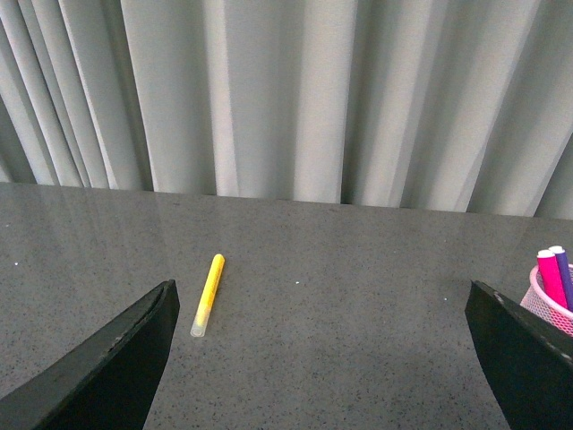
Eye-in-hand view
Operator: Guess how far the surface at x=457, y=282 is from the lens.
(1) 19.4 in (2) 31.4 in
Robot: (1) 19.4 in
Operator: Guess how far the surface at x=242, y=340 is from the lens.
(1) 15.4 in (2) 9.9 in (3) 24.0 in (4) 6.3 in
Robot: (1) 15.4 in
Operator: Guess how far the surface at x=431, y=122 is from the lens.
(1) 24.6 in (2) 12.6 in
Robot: (1) 24.6 in
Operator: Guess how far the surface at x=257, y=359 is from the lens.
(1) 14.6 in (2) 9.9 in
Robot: (1) 14.6 in
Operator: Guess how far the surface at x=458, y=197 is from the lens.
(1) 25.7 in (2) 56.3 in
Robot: (1) 25.7 in
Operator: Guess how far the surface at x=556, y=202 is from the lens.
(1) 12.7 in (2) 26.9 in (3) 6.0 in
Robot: (2) 26.9 in
